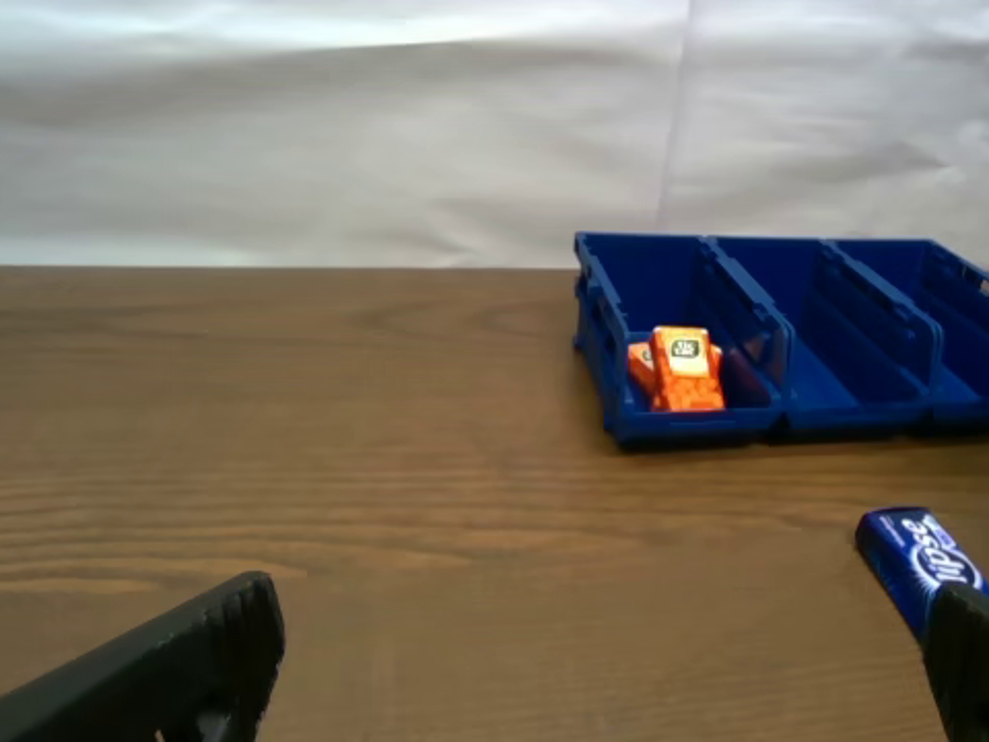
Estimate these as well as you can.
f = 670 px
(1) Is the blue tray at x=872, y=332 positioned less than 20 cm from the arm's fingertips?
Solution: No.
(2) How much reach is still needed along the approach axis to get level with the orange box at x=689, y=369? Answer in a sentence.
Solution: That'd be 29.8 cm.
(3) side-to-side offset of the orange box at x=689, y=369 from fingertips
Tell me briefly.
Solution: From here, 4.1 cm to the right.
